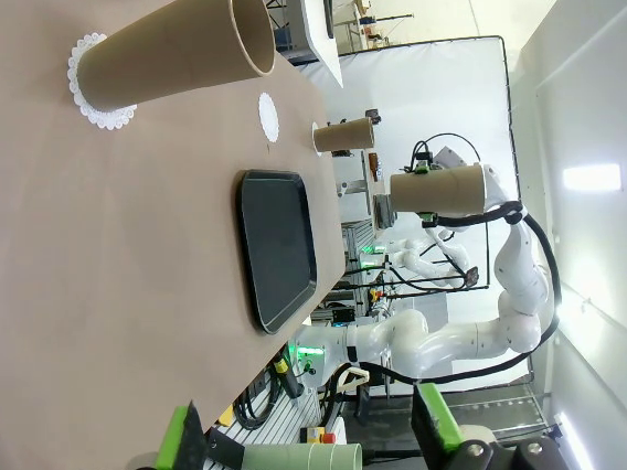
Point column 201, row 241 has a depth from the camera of 0.48 m.
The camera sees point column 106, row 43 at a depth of 0.28 m.
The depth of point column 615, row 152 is 2.24 m.
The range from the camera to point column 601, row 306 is 2.60 m.
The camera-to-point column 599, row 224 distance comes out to 2.61 m.
